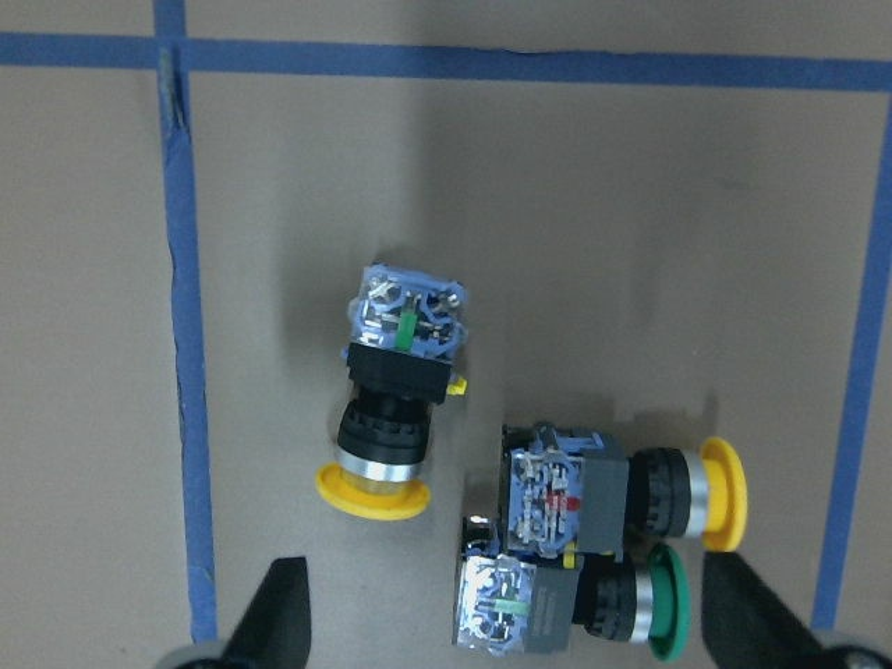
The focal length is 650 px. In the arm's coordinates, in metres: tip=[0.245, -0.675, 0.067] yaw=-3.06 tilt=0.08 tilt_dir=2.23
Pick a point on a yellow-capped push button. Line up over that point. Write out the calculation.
Yellow-capped push button: at (397, 399)
Going straight down, the gripper lands at: (475, 454)
Gap right in the image ≈ -0.027 m
Gap up in the image ≈ 0.030 m
Image right, in the arm's axes = (cos(yaw), sin(yaw)) = (cos(-3.06), sin(-3.06)) = (-0.997, -0.082)
Image up, in the arm's axes = (-sin(yaw), cos(yaw)) = (0.082, -0.997)
Move = gap right × image right + gap up × image up = -0.027 × (-0.997, -0.082) + 0.030 × (0.082, -0.997) = (0.029, -0.028) m
Target = tip + move = (0.245, -0.675) + (0.029, -0.028) = (0.274, -0.703) m
Distance to move = √(0.029² + (-0.028)²) = 0.040 m
Already lined up (within 0.02 m)? 0.040 ≥ 0.02, so no
